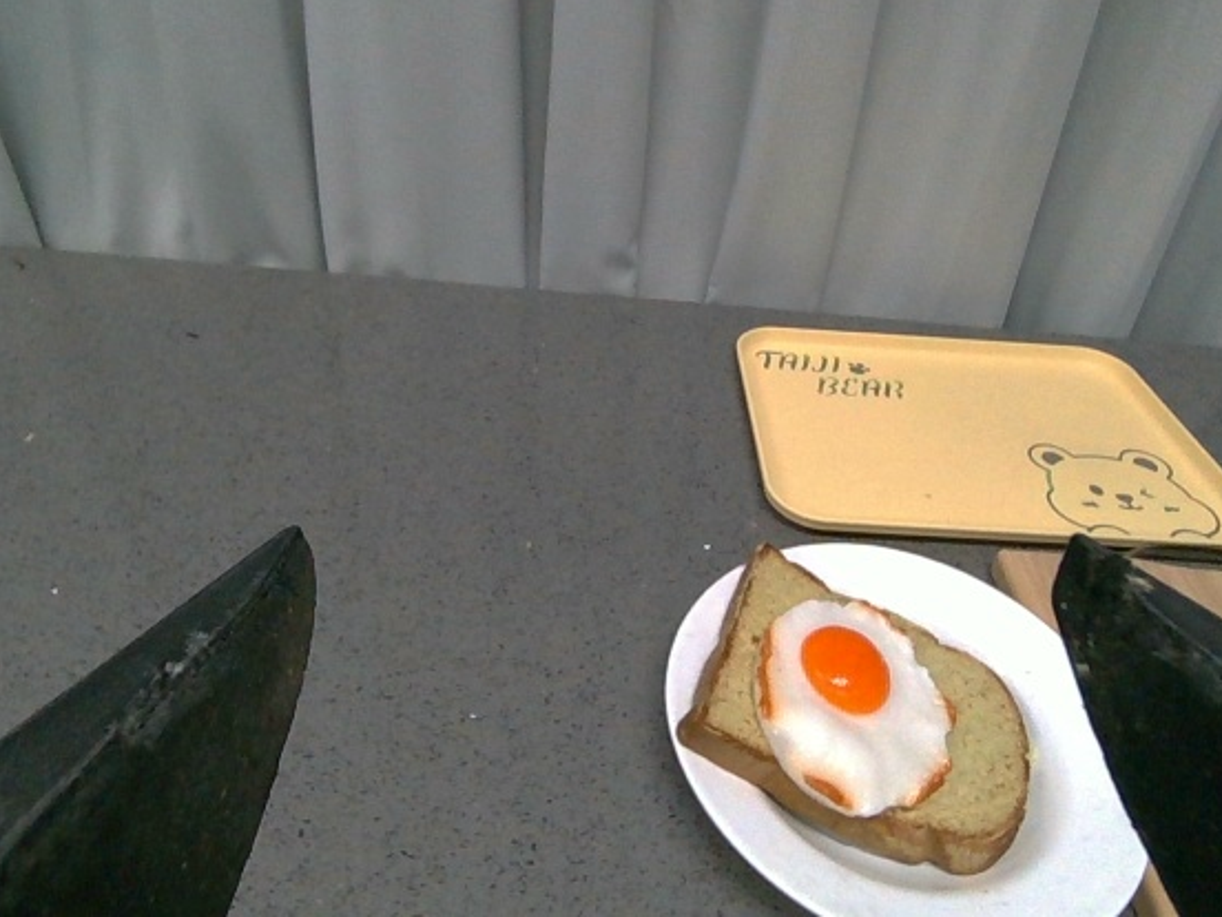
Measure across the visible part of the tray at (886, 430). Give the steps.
Physical span ≈ 31.9 cm
Edges: (751, 426), (1206, 452)
Span in pixels = √((1206 − 751)² + (452 − 426)²) = 456 px
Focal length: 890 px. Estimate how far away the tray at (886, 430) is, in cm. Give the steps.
Distance = focal length × physical span ÷ span in pixels = 890 × 31.9 ÷ 456 = 62.3 cm
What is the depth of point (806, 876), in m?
0.33
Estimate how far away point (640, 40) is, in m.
0.64
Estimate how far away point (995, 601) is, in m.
0.45
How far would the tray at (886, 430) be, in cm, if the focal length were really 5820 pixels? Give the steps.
Distance = focal length × physical span ÷ span in pixels = 5820 × 31.9 ÷ 456 = 407.1 cm
